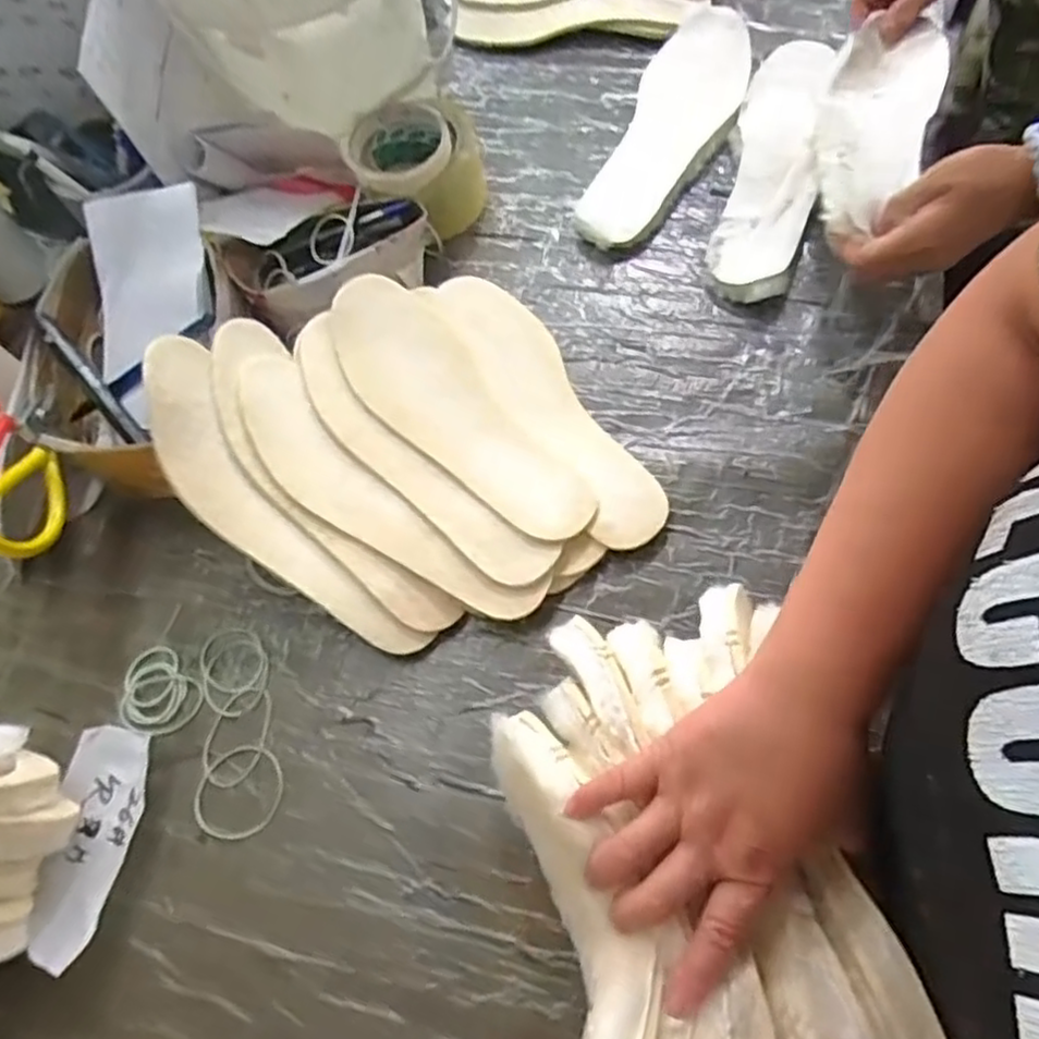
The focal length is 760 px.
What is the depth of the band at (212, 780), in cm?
51.0
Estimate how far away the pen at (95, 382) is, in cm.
55.6
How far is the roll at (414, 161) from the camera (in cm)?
65.8
